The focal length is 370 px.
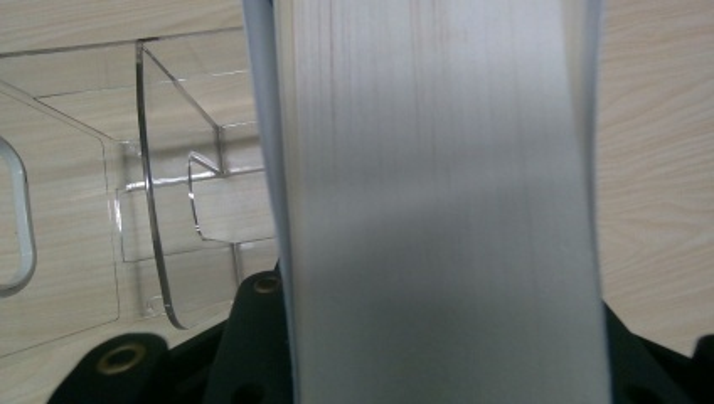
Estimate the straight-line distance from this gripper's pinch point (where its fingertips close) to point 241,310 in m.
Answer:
0.052

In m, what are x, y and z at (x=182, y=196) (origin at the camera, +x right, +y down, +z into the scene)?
(-0.097, -0.003, 0.205)

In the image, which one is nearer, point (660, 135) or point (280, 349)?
point (280, 349)

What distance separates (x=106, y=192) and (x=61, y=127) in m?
0.066

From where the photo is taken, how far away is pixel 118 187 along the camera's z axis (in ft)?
0.940

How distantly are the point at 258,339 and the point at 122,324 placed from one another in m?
0.268

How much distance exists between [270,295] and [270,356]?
1.9 centimetres

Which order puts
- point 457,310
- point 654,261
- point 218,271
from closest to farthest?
point 457,310, point 218,271, point 654,261

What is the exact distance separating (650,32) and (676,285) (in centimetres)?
23.2

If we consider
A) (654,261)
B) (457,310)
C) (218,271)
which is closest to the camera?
(457,310)

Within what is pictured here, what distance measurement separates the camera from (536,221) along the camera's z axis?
58 mm

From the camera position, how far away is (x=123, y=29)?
30.2cm

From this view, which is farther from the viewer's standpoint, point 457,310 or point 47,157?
point 47,157

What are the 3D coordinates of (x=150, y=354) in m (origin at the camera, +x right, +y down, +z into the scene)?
(-0.037, 0.027, 0.065)

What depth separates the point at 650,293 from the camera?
0.307 meters

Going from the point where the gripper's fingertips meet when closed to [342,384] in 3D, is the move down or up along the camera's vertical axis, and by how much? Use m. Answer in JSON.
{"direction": "down", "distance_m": 0.022}

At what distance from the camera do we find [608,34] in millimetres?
336

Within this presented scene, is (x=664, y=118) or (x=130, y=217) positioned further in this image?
(x=664, y=118)

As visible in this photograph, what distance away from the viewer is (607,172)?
0.318 meters

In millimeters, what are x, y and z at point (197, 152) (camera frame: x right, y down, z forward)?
(-108, -34, 250)

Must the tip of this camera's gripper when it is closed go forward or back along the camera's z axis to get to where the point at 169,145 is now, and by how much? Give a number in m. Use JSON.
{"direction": "forward", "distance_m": 0.084}

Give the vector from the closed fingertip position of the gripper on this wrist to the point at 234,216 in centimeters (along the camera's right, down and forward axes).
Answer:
(-10.7, 0.5, 17.8)

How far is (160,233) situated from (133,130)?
0.169 m

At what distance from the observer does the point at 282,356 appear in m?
0.065

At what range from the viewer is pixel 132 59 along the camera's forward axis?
0.625 ft

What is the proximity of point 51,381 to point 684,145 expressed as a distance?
55.4 centimetres

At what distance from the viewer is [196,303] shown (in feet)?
0.644
